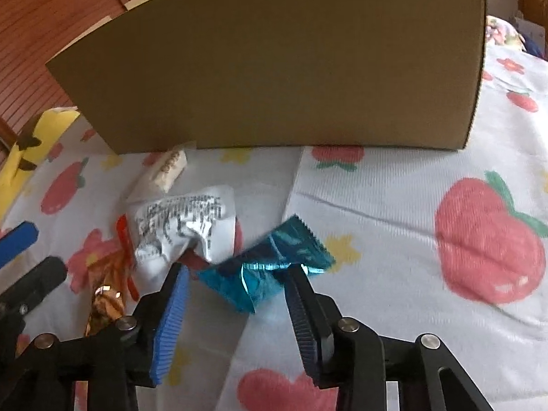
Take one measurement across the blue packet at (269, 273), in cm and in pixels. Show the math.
Real size ≈ 2.5 cm
Edges: (253, 246), (280, 291)
Apparent size = sqrt((280 - 253)^2 + (291 - 246)^2) = 52 px
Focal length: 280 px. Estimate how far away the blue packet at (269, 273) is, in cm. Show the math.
Distance = focal length * real size / apparent size = 280 * 2.5 / 52 = 13.5 cm
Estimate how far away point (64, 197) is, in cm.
25.9
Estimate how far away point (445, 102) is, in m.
0.12
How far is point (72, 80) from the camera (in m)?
0.19
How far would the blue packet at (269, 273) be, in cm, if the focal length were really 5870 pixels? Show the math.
Distance = focal length * real size / apparent size = 5870 * 2.5 / 52 = 282.2 cm
